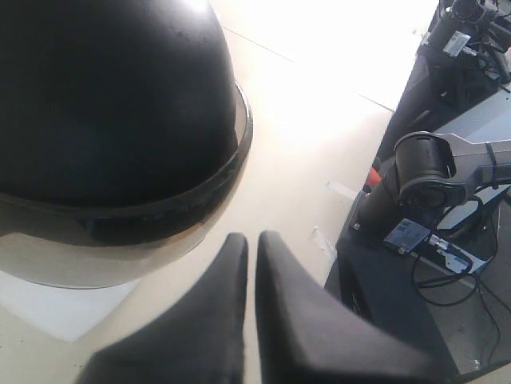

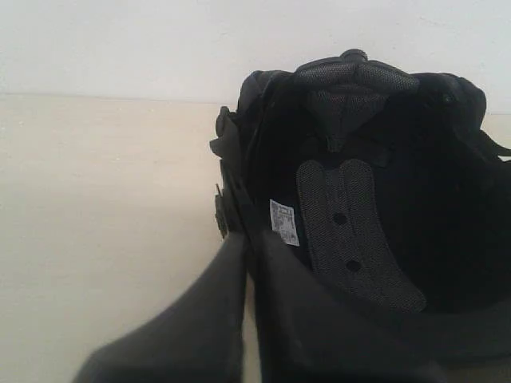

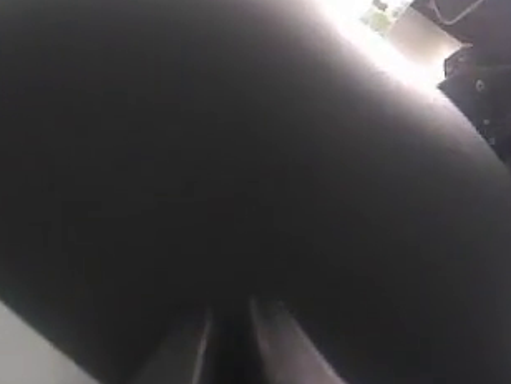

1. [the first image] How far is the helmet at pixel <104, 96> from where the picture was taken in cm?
19.0 cm
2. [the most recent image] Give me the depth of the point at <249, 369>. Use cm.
10.2 cm
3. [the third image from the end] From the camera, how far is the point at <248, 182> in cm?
63.2 cm
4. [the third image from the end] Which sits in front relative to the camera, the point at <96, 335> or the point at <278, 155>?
The point at <96, 335>
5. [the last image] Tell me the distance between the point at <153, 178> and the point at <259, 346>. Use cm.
4.3 cm
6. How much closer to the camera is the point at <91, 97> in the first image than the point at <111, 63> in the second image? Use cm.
44.7 cm
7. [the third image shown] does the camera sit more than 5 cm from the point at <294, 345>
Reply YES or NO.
YES
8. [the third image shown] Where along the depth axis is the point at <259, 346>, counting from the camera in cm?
10.0 cm
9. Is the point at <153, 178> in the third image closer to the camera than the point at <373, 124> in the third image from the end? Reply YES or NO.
YES
